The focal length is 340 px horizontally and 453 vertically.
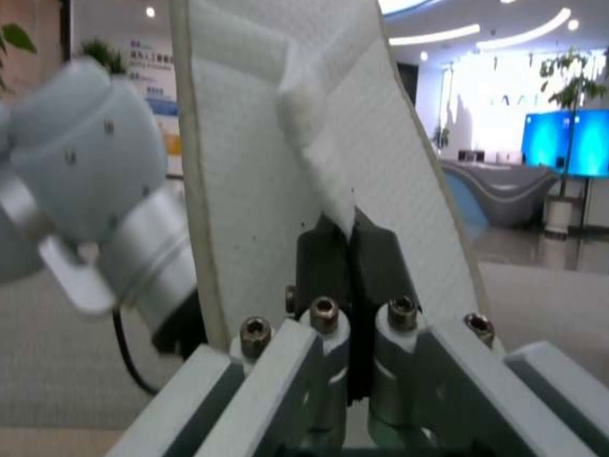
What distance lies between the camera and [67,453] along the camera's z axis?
0.788 meters

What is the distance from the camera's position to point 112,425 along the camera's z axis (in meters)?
0.883

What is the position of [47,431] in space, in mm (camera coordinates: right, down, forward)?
(-646, 384, 851)

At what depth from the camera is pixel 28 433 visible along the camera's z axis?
2.765 feet

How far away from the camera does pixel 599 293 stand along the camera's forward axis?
2.145 meters

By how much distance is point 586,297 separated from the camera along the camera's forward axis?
204.0cm

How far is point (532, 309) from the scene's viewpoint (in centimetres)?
180.4

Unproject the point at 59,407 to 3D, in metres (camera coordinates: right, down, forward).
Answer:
(-0.675, 0.371, 0.932)

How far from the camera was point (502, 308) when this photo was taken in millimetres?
1792

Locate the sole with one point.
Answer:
(253, 182)

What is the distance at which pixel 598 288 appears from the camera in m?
2.242
